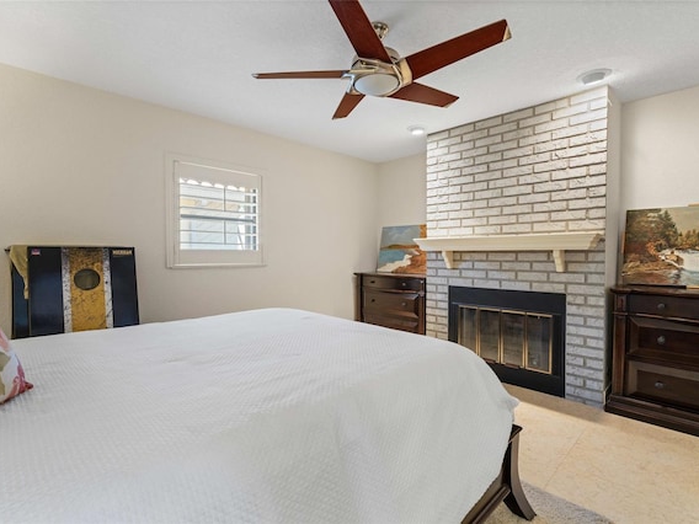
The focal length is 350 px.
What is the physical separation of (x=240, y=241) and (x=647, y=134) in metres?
3.63

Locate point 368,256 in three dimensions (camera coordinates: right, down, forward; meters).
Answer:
(0.25, -0.07, 4.74)

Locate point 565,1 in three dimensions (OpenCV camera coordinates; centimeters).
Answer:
(106, -128, 175)

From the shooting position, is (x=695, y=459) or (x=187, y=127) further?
(x=187, y=127)

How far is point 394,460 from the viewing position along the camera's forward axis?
973 mm

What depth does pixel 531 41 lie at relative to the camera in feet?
6.76

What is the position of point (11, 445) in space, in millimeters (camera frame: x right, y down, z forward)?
(-679, 370, 681)

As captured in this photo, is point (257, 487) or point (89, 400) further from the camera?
point (89, 400)

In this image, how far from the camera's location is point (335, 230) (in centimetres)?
430

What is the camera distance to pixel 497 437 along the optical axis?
136 centimetres

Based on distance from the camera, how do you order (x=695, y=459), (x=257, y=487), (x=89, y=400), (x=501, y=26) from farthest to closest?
(x=695, y=459), (x=501, y=26), (x=89, y=400), (x=257, y=487)

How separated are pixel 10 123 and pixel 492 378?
3260 millimetres

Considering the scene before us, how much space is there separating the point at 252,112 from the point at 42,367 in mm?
2490

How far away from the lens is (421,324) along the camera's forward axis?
12.5 ft

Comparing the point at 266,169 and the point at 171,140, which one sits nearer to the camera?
the point at 171,140

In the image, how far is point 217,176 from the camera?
323cm

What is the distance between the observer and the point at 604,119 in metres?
2.63

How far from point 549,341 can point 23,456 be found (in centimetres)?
323

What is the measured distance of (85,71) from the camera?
232 cm

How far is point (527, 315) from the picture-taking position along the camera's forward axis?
3050 millimetres

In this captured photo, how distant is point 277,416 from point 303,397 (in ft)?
0.36

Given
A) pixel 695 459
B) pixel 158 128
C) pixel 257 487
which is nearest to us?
pixel 257 487

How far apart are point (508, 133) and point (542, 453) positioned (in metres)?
2.48
